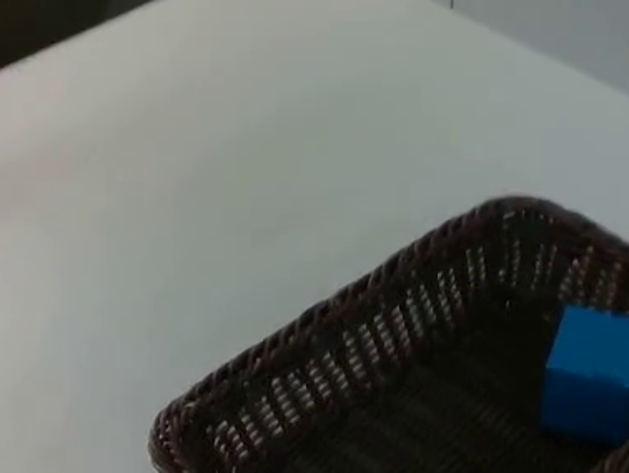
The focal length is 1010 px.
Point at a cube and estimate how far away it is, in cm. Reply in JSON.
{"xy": [599, 372], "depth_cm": 54.0}
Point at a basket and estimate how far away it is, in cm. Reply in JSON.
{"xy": [257, 398], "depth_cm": 55.9}
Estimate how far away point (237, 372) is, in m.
0.55
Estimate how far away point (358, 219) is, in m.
0.75
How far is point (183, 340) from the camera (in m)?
0.67
